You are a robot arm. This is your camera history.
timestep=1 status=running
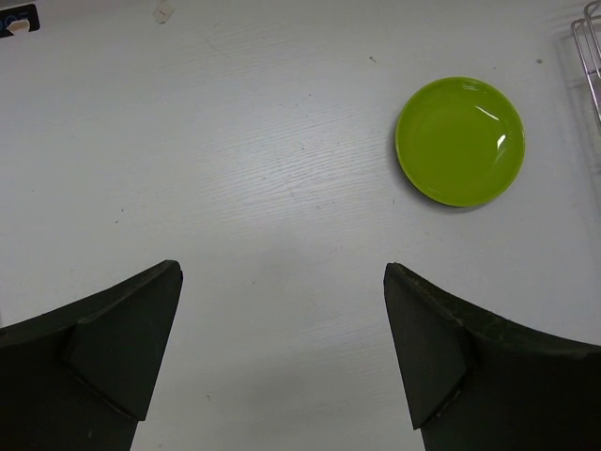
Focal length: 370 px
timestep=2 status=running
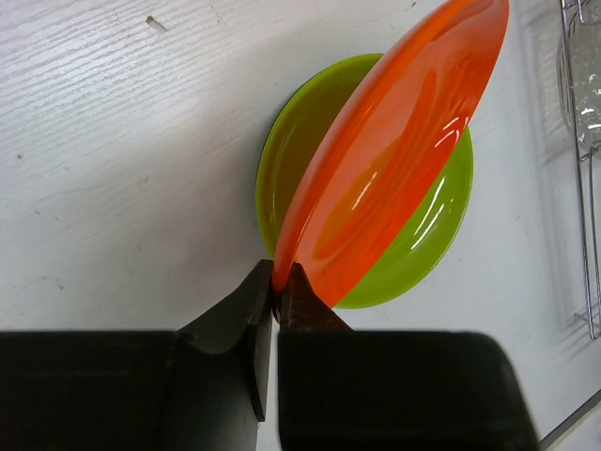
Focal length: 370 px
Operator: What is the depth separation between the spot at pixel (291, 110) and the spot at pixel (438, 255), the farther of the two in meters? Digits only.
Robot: 0.071
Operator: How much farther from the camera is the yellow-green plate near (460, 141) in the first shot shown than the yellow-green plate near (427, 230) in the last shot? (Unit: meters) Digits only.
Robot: 0.185
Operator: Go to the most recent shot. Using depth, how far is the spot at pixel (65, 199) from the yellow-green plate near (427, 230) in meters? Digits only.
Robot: 0.216
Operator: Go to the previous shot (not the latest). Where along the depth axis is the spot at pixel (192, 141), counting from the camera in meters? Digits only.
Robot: 0.445
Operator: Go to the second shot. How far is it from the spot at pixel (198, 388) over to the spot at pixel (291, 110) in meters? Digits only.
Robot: 0.155
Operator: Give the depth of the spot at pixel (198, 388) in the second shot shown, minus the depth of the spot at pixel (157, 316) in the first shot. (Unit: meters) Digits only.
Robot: -0.077
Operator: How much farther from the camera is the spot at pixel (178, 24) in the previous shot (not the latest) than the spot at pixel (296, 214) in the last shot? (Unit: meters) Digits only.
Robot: 0.339
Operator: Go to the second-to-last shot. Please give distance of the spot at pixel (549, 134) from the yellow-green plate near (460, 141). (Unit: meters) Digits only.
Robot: 0.115
